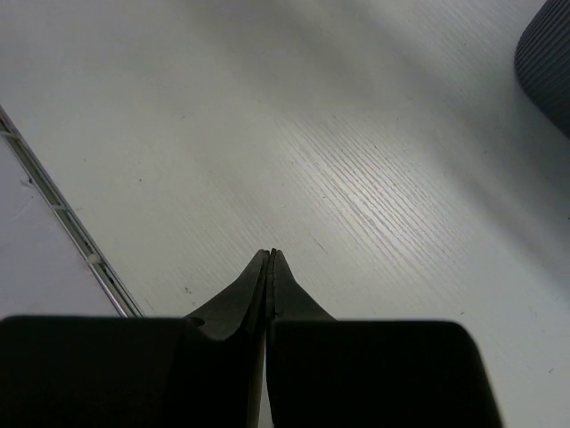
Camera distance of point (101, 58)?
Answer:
0.336 m from the camera.
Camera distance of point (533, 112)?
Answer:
0.286 m from the camera.
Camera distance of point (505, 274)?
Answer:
0.273 m from the camera.
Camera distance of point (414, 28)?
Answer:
0.305 m from the camera.
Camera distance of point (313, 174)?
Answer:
0.299 m from the camera.
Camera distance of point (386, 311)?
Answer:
0.279 m from the camera.
